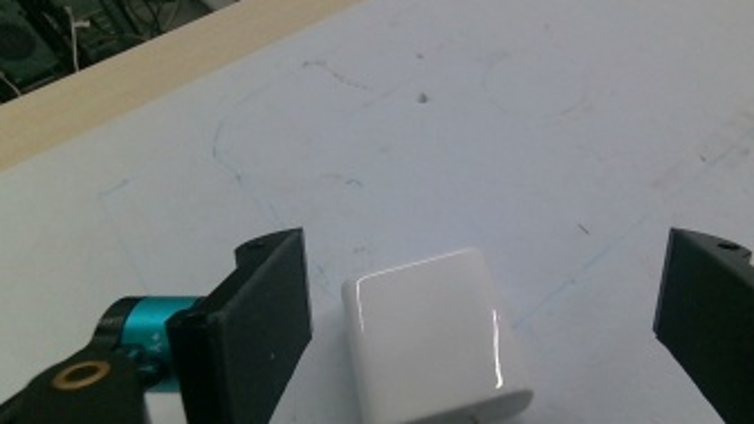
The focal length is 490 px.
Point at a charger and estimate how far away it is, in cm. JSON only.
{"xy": [440, 375], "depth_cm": 13.2}
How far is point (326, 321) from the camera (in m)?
0.174
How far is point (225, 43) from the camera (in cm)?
27.6
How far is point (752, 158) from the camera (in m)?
0.202
